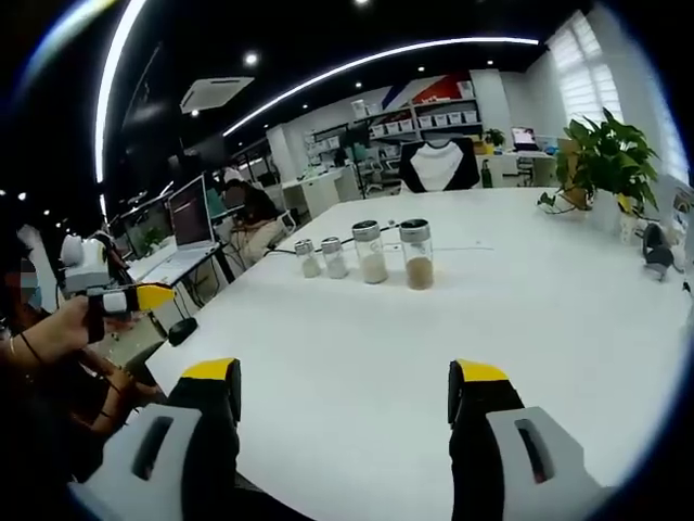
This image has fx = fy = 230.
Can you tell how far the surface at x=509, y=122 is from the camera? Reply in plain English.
3.026 m or so.
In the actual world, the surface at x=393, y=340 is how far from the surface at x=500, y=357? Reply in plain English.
Estimated: 0.163 m.
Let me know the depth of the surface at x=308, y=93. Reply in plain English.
Roughly 4.383 m from the viewpoint.
